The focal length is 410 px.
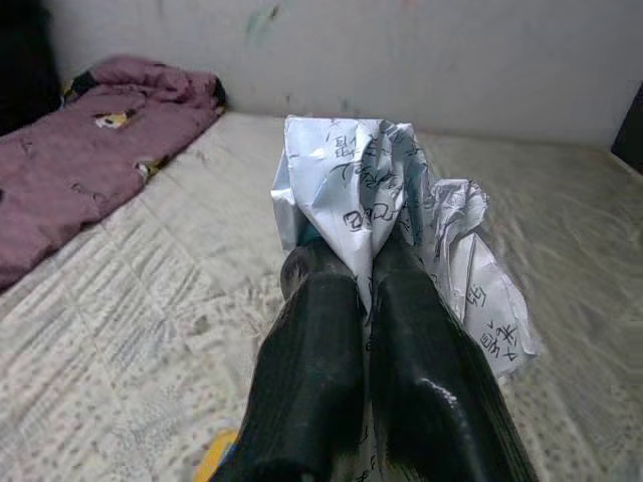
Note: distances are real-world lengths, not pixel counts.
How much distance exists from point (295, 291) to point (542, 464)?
1.671 ft

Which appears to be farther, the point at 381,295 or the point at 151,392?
the point at 151,392

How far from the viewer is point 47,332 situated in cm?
55.2

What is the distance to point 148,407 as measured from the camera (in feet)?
1.548

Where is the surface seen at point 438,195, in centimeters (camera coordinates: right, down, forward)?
(3.3, -1.2, 11.5)

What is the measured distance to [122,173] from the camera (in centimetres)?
88.0

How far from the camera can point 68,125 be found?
1074mm

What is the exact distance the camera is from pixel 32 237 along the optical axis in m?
0.678

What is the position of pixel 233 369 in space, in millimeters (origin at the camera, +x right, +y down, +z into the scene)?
(-115, 168, 521)

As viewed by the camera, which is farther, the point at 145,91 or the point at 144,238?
the point at 145,91

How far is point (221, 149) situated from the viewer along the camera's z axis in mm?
1081

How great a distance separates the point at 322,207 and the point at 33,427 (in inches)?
20.79

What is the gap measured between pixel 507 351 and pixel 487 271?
23 mm

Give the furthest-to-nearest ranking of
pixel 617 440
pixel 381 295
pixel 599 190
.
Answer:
pixel 599 190, pixel 617 440, pixel 381 295

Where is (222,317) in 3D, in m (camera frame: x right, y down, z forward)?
(-0.147, 0.116, 0.593)

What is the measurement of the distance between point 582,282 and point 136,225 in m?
0.828

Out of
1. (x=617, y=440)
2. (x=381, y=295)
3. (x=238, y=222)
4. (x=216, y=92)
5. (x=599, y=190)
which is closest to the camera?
(x=381, y=295)

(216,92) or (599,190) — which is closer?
(599,190)

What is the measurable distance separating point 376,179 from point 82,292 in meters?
0.659

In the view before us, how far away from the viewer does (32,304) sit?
1.941 feet

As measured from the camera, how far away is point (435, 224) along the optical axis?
0.373 ft

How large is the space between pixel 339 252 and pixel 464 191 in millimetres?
55

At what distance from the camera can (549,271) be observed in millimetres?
740
